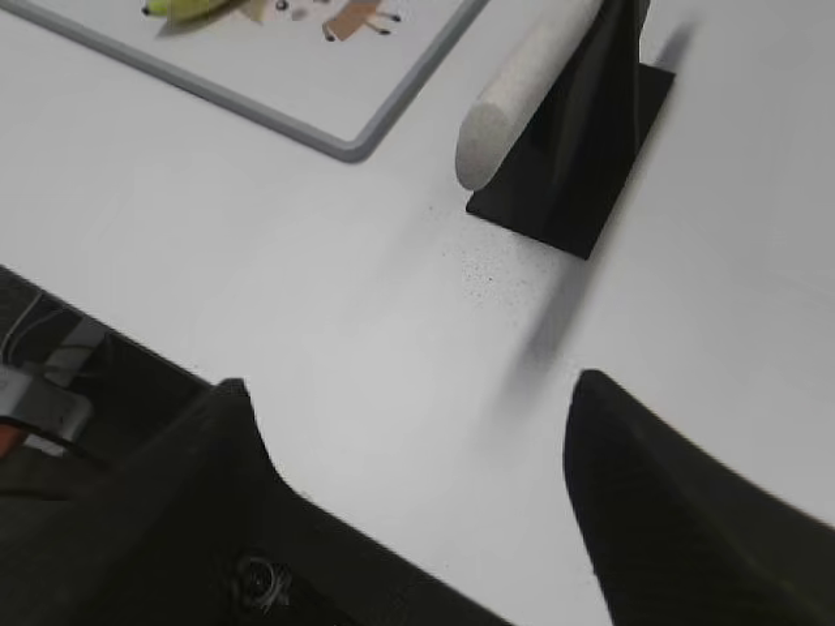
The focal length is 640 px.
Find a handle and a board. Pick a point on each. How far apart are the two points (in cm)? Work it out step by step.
Handle: pixel (530, 88), depth ≈ 23.8 cm
Board: pixel (342, 133), depth ≈ 41.8 cm
Offset across the image ≈ 9.5 cm
Depth offset = 41.8 − 23.8 = 18.0 cm
Distance = √(offset across the image² + depth offset²) = √(9.5² + 18.0²) = 20.4 cm
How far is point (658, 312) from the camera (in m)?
0.351
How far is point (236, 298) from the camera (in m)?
0.370
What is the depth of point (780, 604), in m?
0.062
